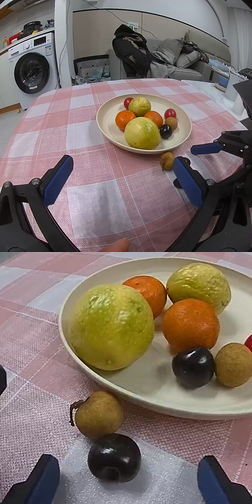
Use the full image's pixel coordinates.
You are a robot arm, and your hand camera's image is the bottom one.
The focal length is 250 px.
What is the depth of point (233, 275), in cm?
21.6
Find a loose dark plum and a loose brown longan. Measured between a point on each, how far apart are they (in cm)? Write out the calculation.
Loose dark plum: pixel (114, 457), depth ≈ 11.0 cm
Loose brown longan: pixel (99, 413), depth ≈ 12.3 cm
Offset across the image ≈ 2.1 cm
Depth offset = 12.3 - 11.0 = 1.3 cm
Total distance = sqrt(offset across the image^2 + depth offset^2) = sqrt(2.1^2 + 1.3^2) = 2.5 cm
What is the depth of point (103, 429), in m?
0.125
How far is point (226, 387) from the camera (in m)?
0.153
